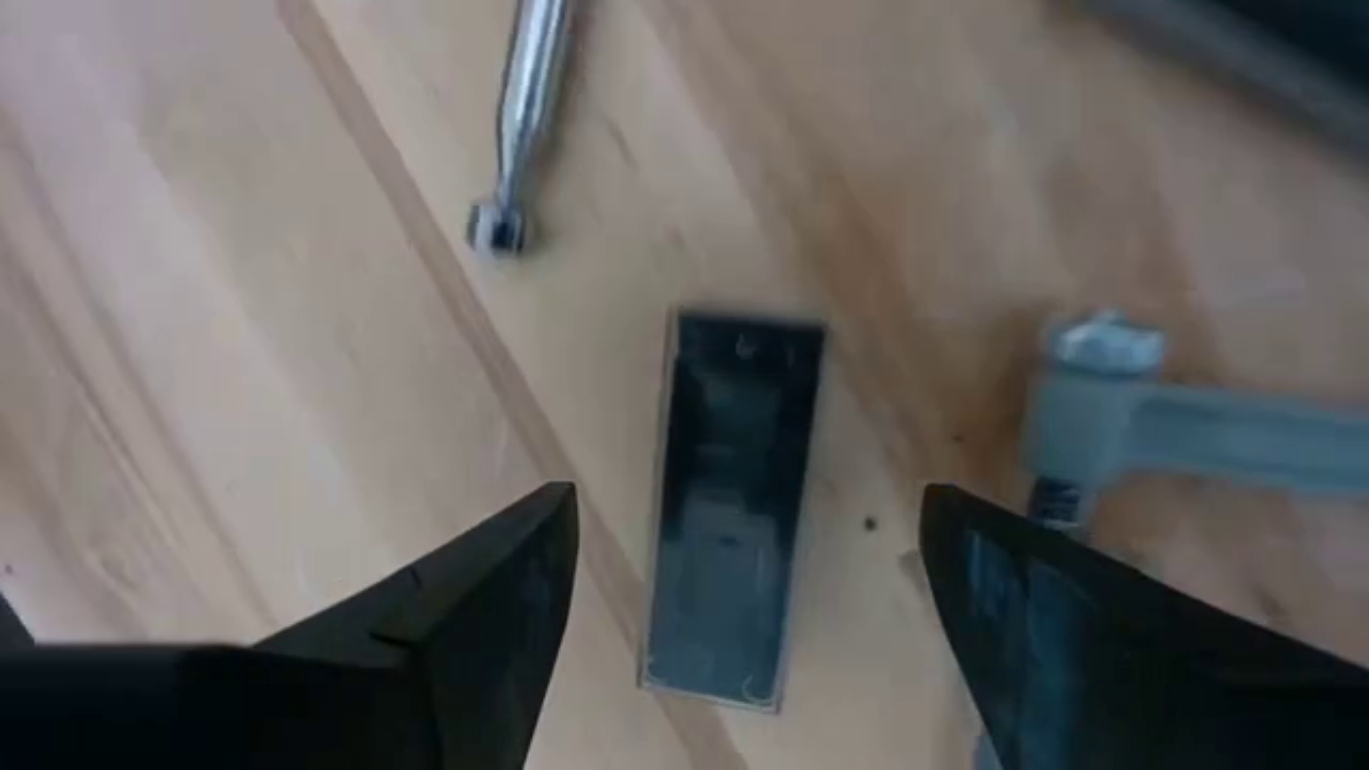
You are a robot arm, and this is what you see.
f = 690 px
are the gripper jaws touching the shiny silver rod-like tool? No, the jaws are clear of it.
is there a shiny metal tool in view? Yes, near the top.
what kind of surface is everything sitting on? It's a light wooden surface with visible grain.
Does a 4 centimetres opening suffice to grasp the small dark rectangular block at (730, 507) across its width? yes
